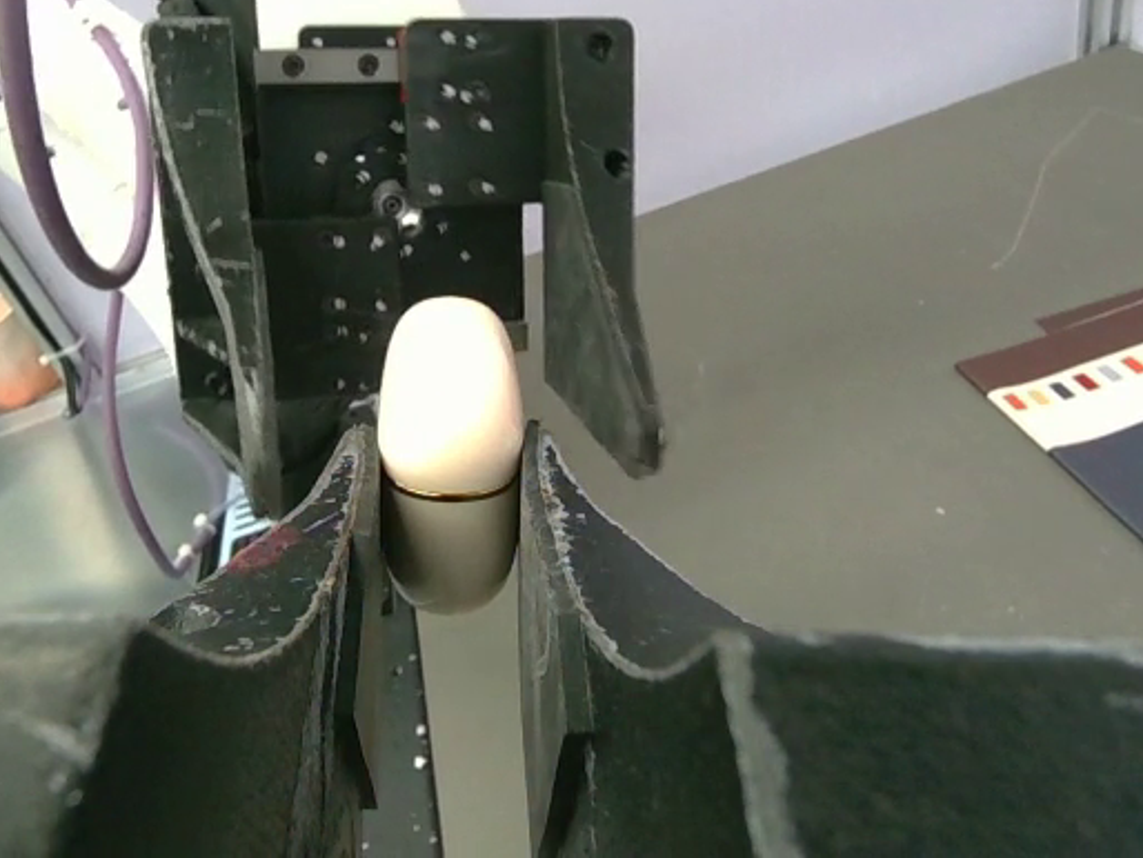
If I'm looking through this camera, how far away is the white earbud? No need to be exact. Write numbers in words. five inches
What is the longest measurement of the white earbud? No need to be exact. Write numbers in words. two inches
Is the breadth of the white earbud smaller than 1.6 inches? Reply YES or NO. YES
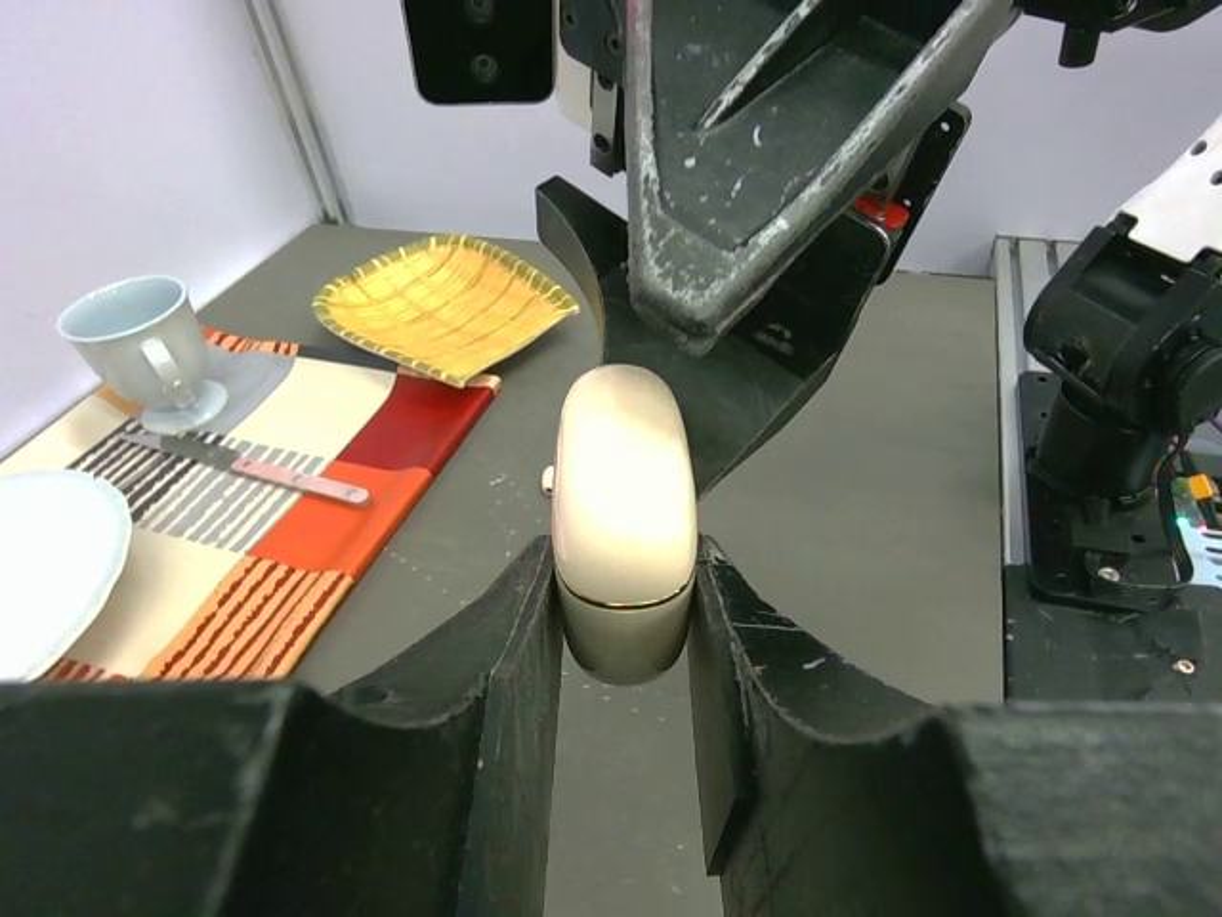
If I'm looking through this camera, how far away is the pale earbud? No need to be exact. Write numbers in words. four inches
What is the longest measurement of the pale earbud? No need to be exact. Write numbers in words. two inches
Is the breadth of the pale earbud smaller than 2 inches? Reply YES or NO. YES
